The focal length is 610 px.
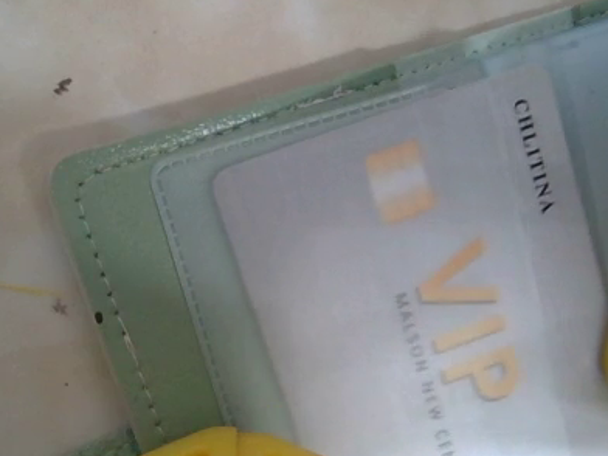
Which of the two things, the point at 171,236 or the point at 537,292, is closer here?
the point at 171,236

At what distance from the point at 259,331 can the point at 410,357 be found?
26 millimetres

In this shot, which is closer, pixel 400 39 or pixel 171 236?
pixel 171 236

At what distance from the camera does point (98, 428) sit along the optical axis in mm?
88

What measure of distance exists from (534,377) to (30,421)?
8.4 cm

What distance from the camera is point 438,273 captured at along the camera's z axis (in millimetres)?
102

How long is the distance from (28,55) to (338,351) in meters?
0.064

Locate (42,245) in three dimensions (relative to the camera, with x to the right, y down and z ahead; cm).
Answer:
(-3.7, 0.3, 8.4)

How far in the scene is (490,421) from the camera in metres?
0.107

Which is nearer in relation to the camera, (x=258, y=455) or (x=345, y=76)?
(x=258, y=455)

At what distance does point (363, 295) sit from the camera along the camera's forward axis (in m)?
0.098

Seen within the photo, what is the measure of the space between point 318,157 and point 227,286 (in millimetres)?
24

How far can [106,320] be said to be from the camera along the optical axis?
0.086m

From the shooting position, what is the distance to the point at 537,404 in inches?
4.36

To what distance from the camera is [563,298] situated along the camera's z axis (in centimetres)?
11.2

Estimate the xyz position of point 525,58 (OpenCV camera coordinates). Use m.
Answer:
(0.038, -0.029, 0.110)

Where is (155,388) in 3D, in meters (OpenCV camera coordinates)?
(-0.022, 0.024, 0.088)

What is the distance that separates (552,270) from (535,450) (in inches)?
1.25

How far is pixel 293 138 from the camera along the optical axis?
0.094 meters

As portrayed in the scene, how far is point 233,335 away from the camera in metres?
0.091

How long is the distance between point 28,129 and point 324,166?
0.044 m
